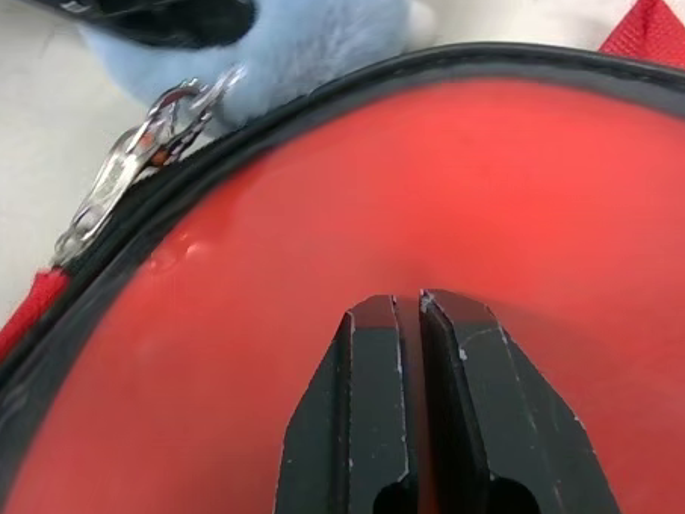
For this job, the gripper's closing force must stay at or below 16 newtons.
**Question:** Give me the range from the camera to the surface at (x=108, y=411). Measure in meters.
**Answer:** 0.108 m

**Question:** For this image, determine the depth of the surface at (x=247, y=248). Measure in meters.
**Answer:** 0.120 m

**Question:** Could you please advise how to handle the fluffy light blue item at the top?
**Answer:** Please grip it gently, since it looks soft and would squash easily.

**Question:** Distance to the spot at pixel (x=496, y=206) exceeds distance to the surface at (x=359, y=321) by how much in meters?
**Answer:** 0.027 m

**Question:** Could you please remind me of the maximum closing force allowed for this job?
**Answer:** 16 newtons

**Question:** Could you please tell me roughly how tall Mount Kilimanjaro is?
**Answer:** Mount Kilimanjaro rises about 5,895 metres above sea level.

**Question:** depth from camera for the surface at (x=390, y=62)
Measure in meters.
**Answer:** 0.124 m

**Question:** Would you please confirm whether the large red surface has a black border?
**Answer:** Yes, it does.

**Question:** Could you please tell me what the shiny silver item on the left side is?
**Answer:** It is a metal clasp or clip attached to a red strap.

